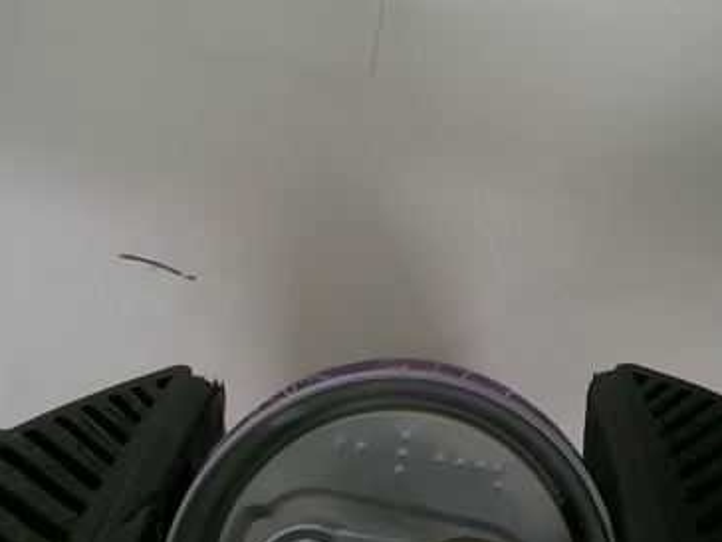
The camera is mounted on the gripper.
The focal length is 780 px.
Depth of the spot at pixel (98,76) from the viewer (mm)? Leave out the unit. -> 249
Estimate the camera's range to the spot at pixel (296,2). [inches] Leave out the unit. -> 10.0
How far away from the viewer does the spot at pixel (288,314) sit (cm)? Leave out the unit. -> 24.3
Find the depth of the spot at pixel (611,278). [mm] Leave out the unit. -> 247
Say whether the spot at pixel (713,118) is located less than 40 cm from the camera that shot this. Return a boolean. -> true
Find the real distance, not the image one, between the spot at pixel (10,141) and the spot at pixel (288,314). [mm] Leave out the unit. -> 96
